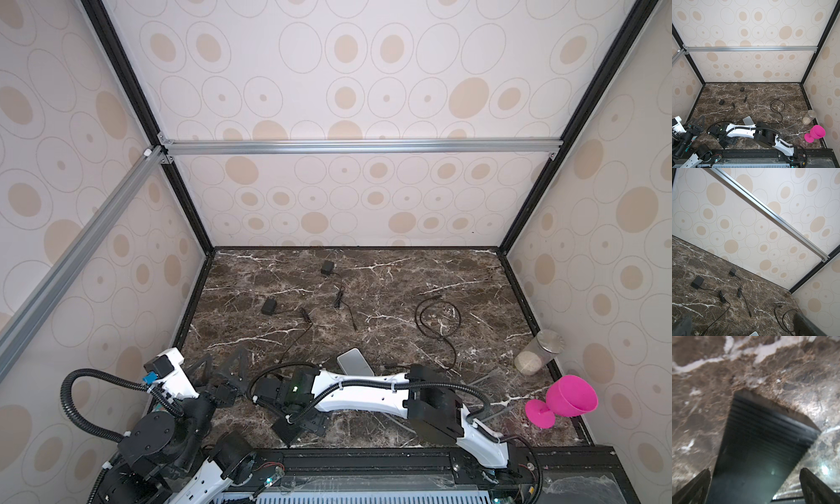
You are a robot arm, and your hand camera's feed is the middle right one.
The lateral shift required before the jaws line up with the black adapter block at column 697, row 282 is 190 millimeters to the left.
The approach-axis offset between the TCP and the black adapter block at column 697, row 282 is 307 millimeters.
